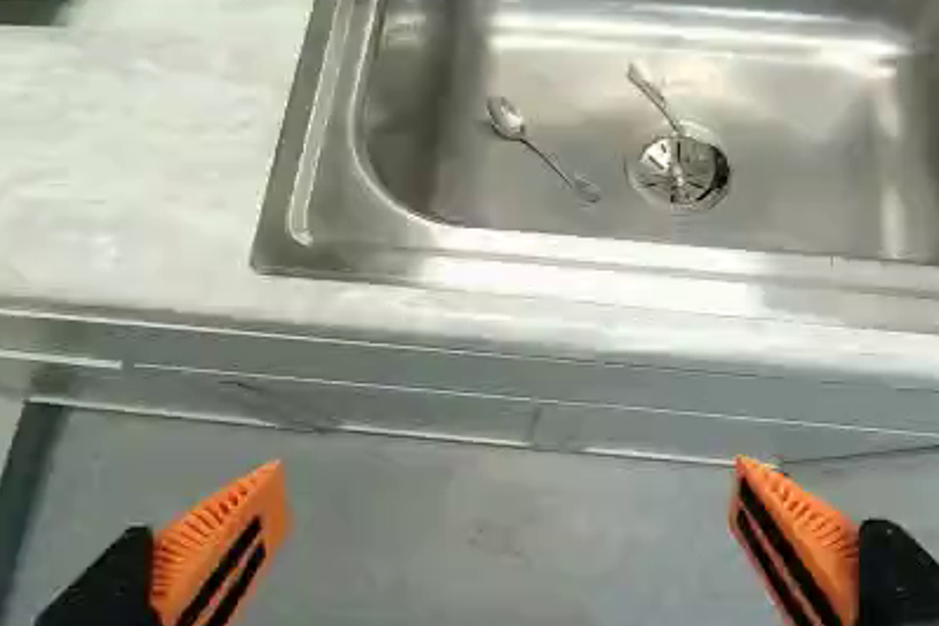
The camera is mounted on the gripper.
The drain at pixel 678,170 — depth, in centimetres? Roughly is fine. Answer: 59
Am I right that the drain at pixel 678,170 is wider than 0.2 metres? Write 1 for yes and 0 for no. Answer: 0
